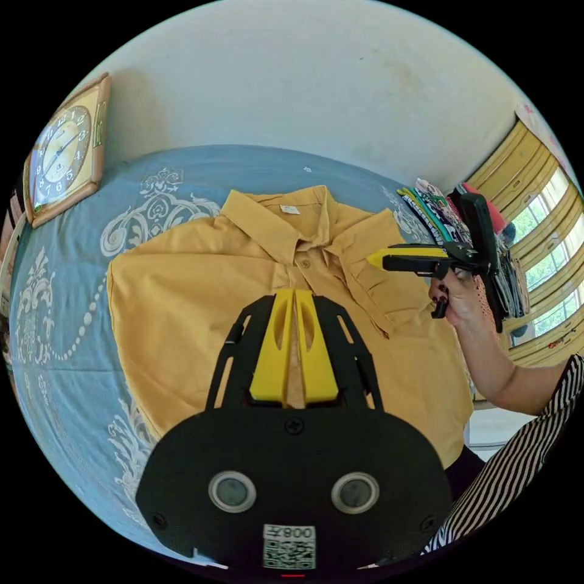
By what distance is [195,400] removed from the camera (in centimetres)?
17.2

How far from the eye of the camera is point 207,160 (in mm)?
354

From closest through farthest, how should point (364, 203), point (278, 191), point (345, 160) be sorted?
point (278, 191) → point (364, 203) → point (345, 160)

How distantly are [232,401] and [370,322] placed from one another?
0.976 ft

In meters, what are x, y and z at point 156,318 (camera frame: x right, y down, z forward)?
(-0.192, 0.029, 0.190)

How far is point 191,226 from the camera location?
24.2cm

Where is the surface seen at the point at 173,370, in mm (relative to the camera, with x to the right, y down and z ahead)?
(-158, 95, 177)

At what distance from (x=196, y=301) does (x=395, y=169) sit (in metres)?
1.126

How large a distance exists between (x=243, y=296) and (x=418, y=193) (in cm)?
91.3

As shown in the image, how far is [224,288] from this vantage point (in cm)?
23.8

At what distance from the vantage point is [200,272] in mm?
233

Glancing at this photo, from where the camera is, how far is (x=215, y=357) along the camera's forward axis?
201mm

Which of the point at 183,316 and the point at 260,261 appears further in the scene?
the point at 260,261

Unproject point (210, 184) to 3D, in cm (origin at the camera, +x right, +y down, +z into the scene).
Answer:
(-19.9, -26.8, 32.3)

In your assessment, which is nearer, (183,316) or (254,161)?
(183,316)

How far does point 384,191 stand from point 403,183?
16.70 inches

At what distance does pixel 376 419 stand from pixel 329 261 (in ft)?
0.985

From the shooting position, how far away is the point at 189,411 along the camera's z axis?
0.533ft

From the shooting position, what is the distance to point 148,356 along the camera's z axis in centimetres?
16.9

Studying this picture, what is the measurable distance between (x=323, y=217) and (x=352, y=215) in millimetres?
120

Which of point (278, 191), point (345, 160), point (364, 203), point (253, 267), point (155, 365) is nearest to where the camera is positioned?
point (155, 365)

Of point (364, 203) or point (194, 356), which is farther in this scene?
point (364, 203)

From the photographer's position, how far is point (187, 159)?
0.335 metres
